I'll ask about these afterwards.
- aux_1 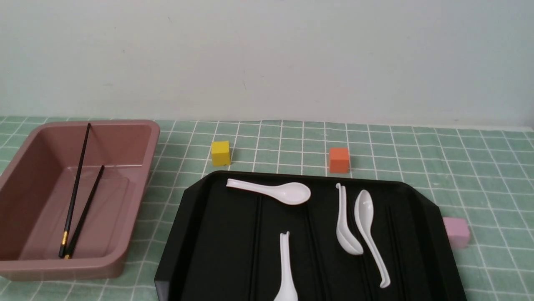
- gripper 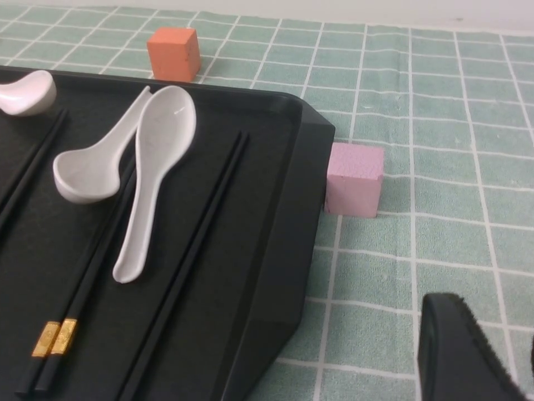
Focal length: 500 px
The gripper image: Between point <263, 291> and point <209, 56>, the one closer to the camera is point <263, 291>.
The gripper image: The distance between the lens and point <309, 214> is 11.7 inches.
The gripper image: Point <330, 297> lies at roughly 11.4 inches from the camera.
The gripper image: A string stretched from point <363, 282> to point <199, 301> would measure 3.8 inches.
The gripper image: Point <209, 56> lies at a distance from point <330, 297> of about 13.6 inches.
